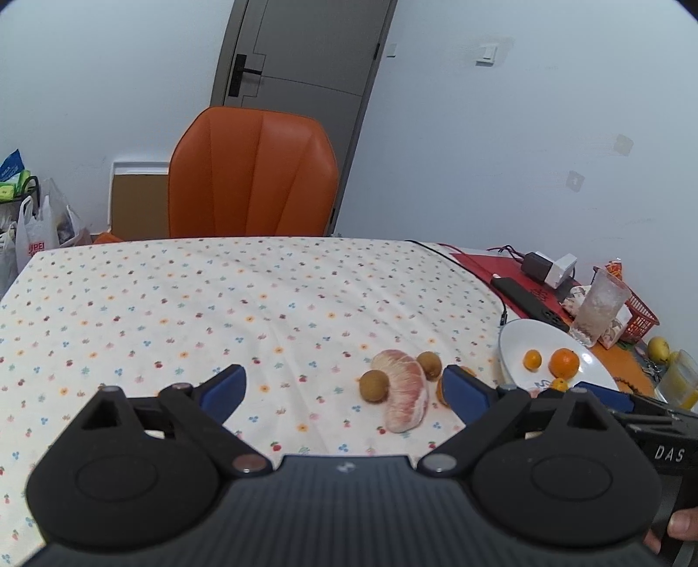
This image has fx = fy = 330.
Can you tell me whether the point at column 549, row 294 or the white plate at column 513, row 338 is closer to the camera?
the white plate at column 513, row 338

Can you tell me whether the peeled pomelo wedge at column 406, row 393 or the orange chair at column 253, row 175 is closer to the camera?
the peeled pomelo wedge

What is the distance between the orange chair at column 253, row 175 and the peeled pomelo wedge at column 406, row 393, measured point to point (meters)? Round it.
approximately 0.82 m

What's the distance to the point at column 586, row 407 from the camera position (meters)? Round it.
approximately 0.07 m

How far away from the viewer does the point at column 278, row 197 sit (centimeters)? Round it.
approximately 92 cm

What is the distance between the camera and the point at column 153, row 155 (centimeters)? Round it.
approximately 139 cm

